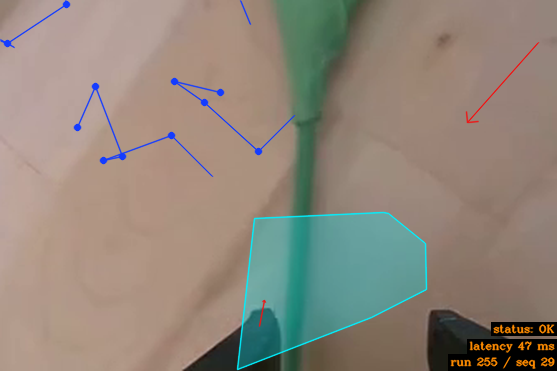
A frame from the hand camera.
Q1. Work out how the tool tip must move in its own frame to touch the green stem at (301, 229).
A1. Left: 1.1 centimeters, up: 1.7 centimeters, forward: 2.2 centimeters

